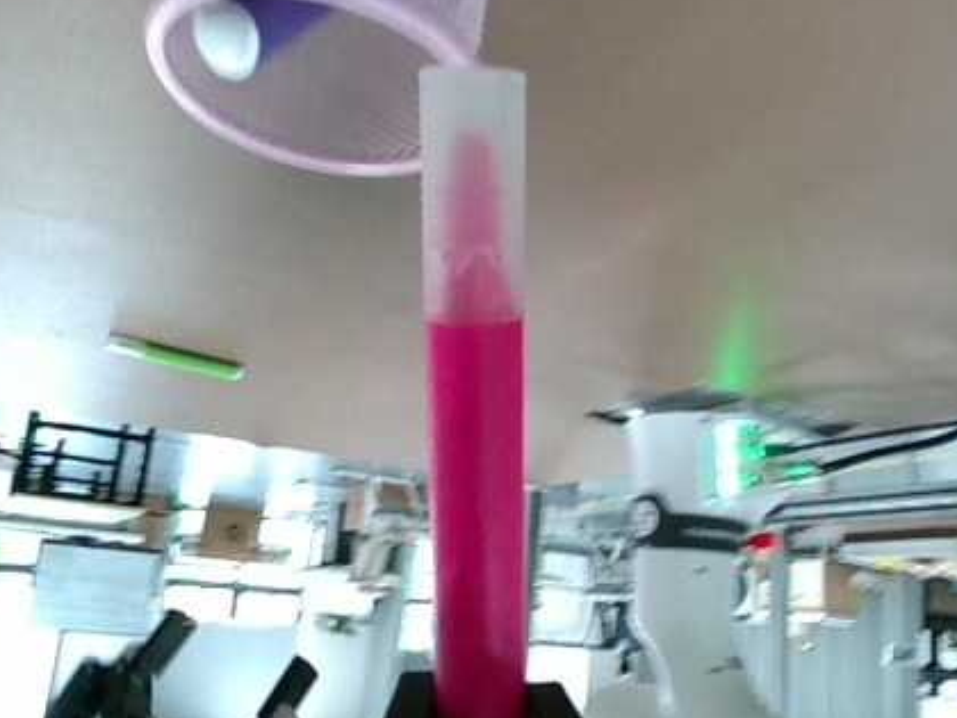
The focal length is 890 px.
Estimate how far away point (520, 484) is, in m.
0.140
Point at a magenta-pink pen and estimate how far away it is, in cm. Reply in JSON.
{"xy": [472, 105], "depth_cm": 12.7}
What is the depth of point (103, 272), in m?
0.658
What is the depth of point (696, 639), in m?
0.886
